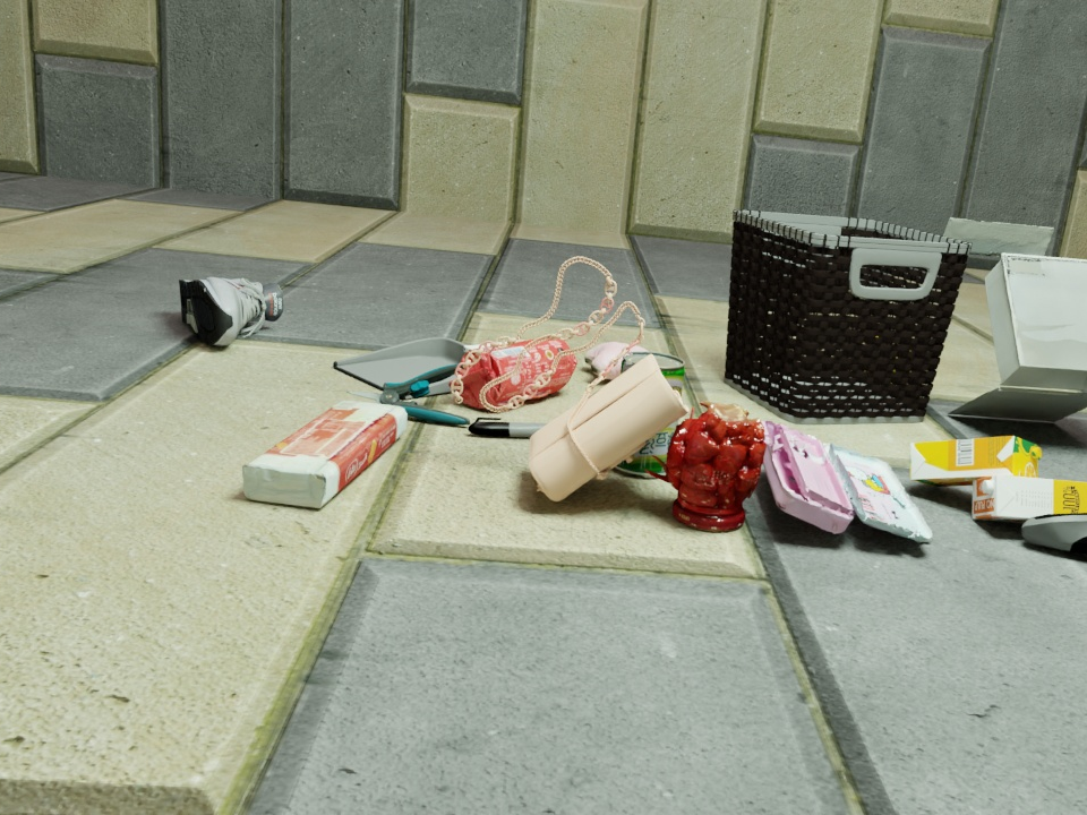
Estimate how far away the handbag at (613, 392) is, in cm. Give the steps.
Edge pixels: (458, 402), (606, 268)
True size ~ 18.9 cm
Size in the image = sqrt((606 - 458)**2 + (402 - 268)**2) = 200 px
Focal length ~ 1040 px
Depth = focal length * true size / size in the image = 1040 * 18.9 / 200 = 98.3 cm
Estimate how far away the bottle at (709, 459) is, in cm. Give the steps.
Edge pixels: (716, 402), (716, 532)
True size ~ 12.2 cm
Size in the image = 532 - 402 = 130 px
Depth = focal length * true size / size in the image = 1040 * 12.2 / 130 = 97.6 cm
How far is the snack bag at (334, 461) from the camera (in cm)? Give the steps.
Edge pixels: (257, 501), (401, 406)
True size ~ 16.7 cm
Size in the image = sqrt((401 - 257)**2 + (501 - 406)**2) = 173 px
Depth = focal length * true size / size in the image = 1040 * 16.7 / 173 = 100.4 cm
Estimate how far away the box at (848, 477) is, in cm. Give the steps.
Edge pixels: (766, 470), (931, 531)
True size ~ 17.5 cm
Size in the image = sqrt((931 - 766)**2 + (531 - 470)**2) = 176 px
Depth = focal length * true size / size in the image = 1040 * 17.5 / 176 = 103.4 cm
